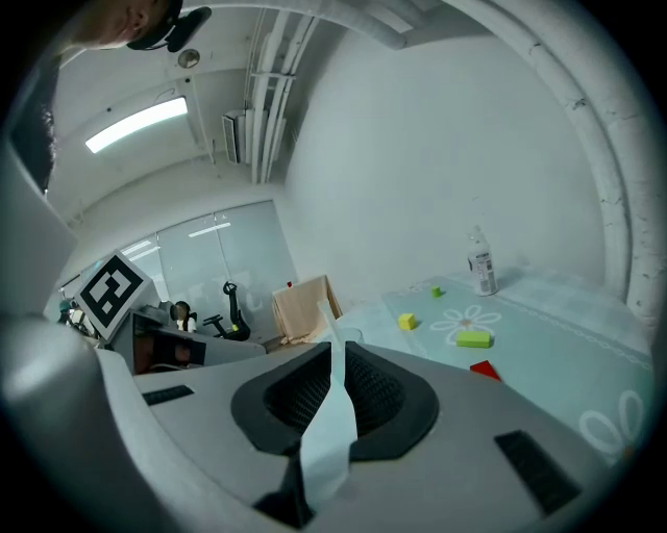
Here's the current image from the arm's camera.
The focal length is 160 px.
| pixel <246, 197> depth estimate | 2.41 meters. |
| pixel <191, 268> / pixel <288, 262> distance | 1.58 meters. |
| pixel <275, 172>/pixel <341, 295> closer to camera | Pixel <341, 295>. |
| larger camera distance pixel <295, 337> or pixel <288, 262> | Pixel <288, 262>. |
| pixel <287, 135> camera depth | 1.96 meters. |
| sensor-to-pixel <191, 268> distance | 1.94 meters. |
